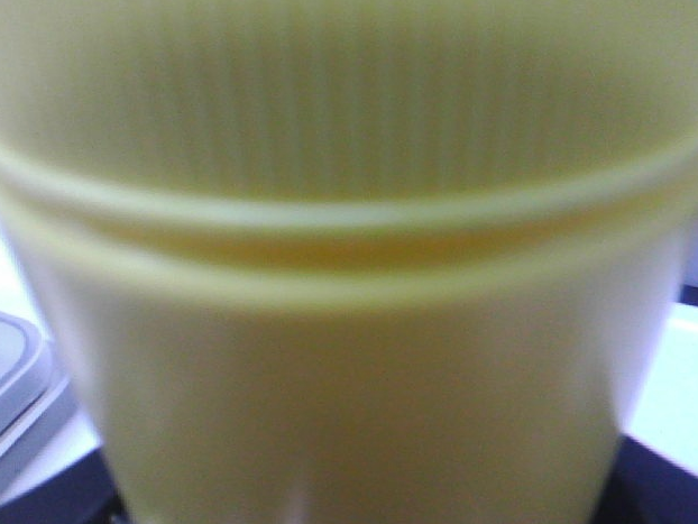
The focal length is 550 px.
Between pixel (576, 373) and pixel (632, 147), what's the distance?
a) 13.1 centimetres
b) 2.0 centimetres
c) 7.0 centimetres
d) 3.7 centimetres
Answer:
a
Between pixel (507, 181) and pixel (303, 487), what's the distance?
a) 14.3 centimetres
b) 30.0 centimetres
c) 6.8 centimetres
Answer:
a
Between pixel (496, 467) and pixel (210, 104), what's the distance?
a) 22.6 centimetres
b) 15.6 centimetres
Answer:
b
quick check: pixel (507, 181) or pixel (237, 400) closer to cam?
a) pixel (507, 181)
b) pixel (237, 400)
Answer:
b
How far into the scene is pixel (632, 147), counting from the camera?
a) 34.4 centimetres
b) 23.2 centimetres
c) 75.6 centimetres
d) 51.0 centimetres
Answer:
b
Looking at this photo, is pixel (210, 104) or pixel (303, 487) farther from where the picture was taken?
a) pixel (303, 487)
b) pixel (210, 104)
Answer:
b
